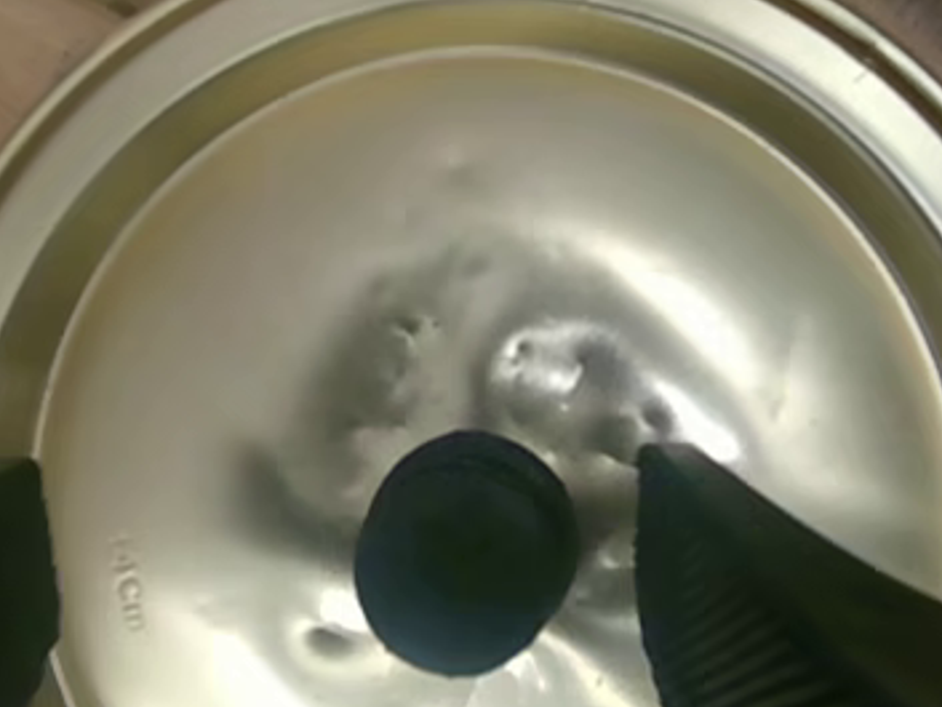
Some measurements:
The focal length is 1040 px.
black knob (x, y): (x=465, y=550)
